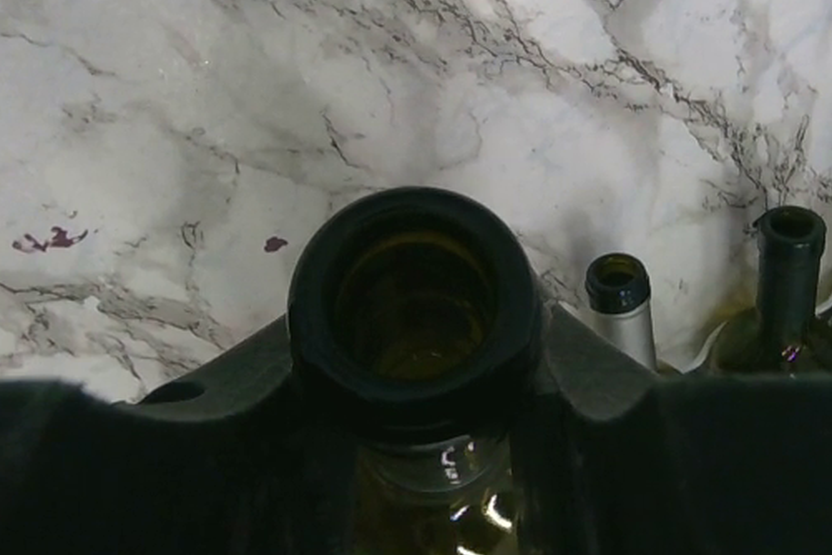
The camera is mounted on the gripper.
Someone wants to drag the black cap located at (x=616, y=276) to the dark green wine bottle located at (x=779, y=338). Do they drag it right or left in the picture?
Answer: Right.
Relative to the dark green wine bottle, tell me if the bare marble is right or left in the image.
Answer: Left.
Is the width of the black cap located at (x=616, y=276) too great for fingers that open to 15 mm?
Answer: Yes.
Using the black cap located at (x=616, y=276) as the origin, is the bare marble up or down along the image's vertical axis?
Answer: Up.
